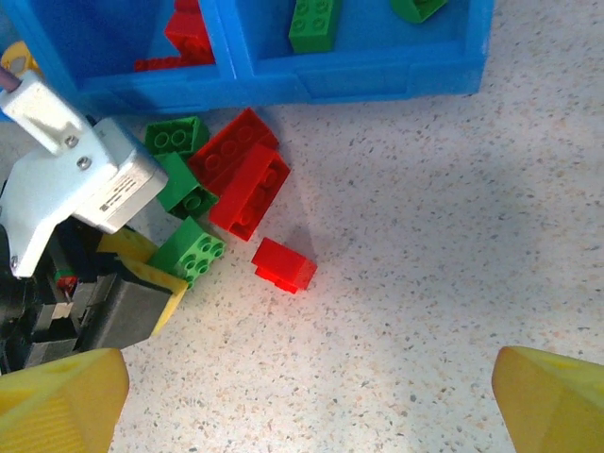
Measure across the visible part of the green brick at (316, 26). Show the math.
True span ≈ 3.5 cm
Edge pixels: (291, 26), (336, 26)
Span in the image = 336 − 291 = 45 px
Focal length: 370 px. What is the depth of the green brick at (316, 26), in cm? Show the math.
Depth = focal length × true span / span in the image = 370 × 3.5 / 45 = 28.8 cm
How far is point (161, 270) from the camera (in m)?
0.245
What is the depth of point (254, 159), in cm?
25.4
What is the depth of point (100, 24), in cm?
30.4
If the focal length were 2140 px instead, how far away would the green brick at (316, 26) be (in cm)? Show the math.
Depth = focal length × true span / span in the image = 2140 × 3.5 / 45 = 166.4 cm
